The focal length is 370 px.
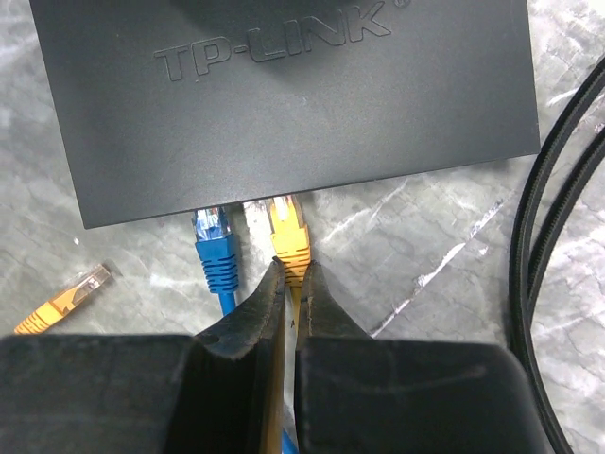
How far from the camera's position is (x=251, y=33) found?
12.1 centimetres

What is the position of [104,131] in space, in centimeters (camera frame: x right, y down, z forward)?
(-7.2, -3.3, 12.9)

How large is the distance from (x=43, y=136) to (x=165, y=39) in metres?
0.080

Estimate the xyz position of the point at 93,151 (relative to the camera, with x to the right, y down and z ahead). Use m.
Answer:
(-0.077, -0.026, 0.131)

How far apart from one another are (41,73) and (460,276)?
193mm

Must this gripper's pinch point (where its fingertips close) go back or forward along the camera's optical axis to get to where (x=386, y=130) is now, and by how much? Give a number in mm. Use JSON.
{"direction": "back", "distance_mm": 26}

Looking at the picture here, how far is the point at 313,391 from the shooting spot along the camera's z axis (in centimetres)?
3.1

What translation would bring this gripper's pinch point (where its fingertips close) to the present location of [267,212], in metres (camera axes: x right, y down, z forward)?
(-0.012, -0.024, 0.002)

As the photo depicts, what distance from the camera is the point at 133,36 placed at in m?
0.124

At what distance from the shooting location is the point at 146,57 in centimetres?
12.4

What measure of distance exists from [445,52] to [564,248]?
88 millimetres

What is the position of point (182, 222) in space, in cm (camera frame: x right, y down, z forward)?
(-5.4, -0.1, 15.7)

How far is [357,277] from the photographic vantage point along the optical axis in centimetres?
15.2

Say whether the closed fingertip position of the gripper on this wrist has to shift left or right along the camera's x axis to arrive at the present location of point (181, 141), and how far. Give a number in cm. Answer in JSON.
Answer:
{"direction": "left", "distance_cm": 3.9}

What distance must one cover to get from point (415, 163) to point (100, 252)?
0.138 meters

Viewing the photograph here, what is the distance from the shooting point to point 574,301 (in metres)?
0.144

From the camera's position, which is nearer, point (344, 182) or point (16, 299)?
point (344, 182)

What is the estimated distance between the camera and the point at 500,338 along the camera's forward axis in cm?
14.9

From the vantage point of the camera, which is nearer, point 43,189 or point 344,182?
point 344,182

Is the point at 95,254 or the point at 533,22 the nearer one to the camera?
the point at 533,22

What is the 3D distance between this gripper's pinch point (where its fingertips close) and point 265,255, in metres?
0.016

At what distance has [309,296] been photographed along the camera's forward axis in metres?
0.105

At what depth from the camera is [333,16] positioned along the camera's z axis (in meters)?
0.118

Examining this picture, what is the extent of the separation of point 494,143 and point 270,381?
10.3 cm

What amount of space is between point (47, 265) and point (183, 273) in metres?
0.065
